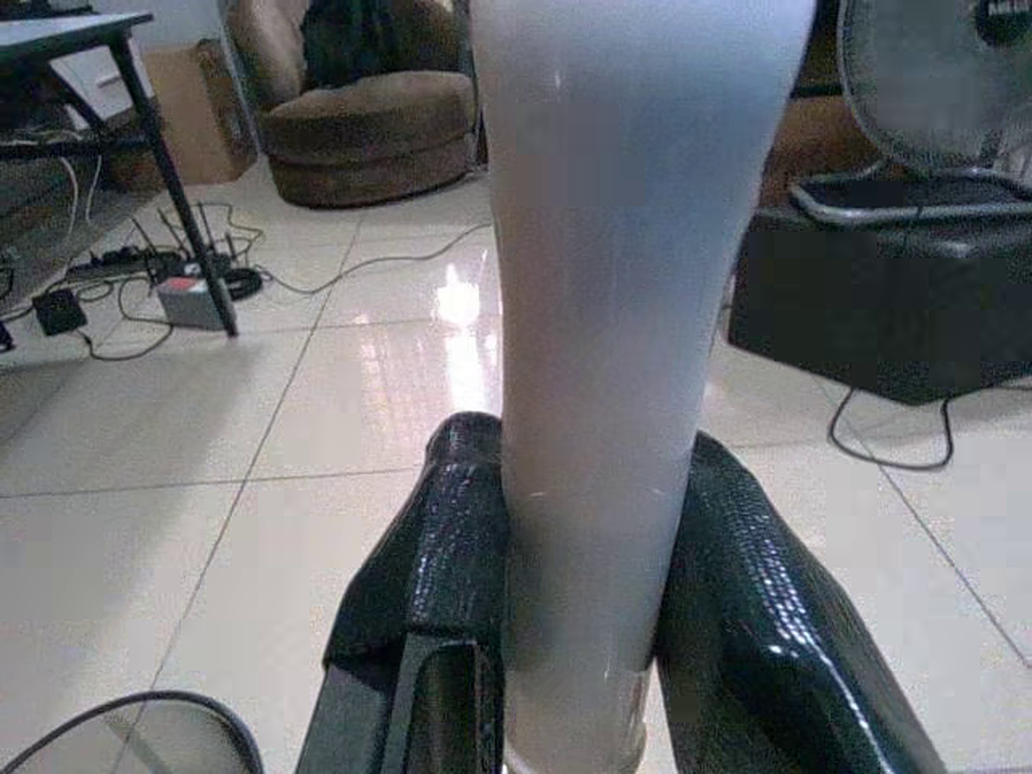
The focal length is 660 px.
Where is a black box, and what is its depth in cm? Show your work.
Position in the image: (905, 313)
Edge pixels: (878, 394), (885, 228)
Size in the image = sqrt((885 - 878)^2 + (394 - 228)^2) = 166 px
Physical size ≈ 28.2 cm
Depth = focal length * physical size / size in the image = 660 * 28.2 / 166 = 112.1 cm
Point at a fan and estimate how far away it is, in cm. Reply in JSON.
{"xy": [937, 71], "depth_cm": 92.3}
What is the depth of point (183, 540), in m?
0.968
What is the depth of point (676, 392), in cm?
6.0
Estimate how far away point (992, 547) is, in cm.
86.1
